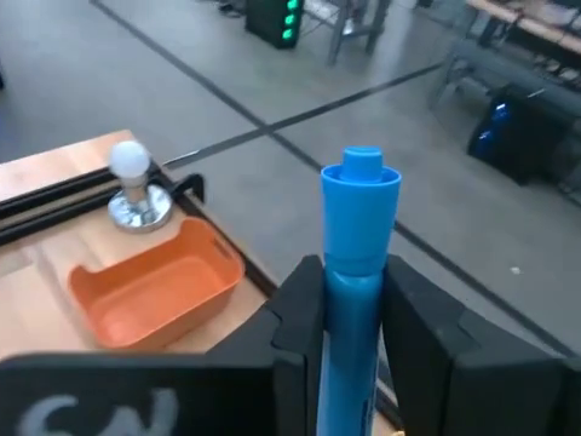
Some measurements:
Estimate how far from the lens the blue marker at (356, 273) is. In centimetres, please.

Looks like 9.5 centimetres.

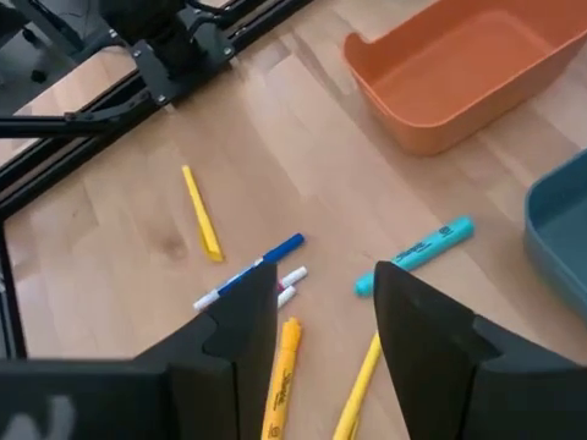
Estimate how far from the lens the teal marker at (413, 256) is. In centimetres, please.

Looks like 35.8 centimetres.

